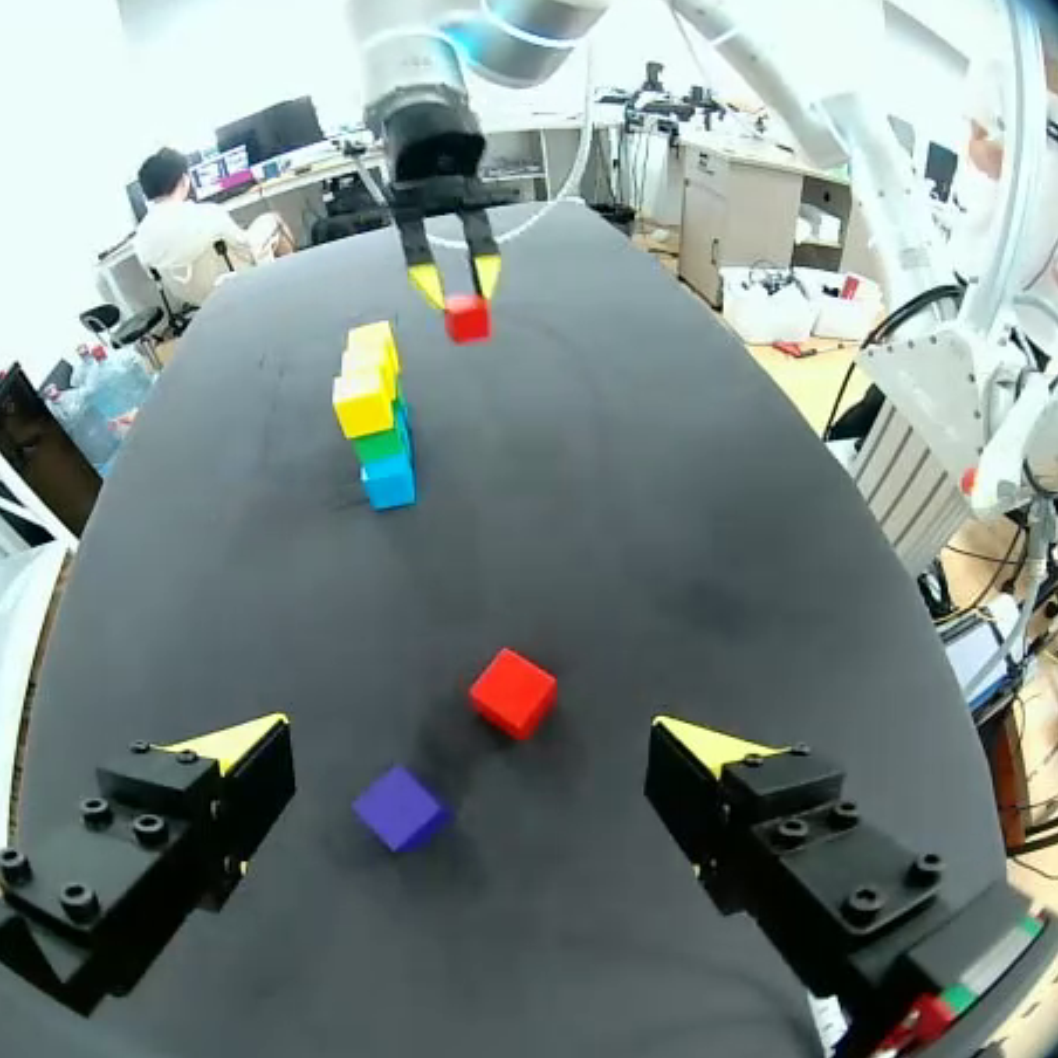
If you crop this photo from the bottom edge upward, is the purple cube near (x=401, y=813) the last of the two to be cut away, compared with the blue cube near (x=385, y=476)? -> no
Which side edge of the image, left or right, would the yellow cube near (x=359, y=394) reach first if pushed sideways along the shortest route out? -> left
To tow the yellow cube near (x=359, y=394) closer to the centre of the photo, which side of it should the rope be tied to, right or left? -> right
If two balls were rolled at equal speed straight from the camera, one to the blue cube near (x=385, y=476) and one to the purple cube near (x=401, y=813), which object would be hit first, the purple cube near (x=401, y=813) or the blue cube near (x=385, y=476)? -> the purple cube
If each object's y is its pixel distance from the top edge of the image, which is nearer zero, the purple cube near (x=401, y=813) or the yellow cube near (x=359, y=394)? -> the yellow cube
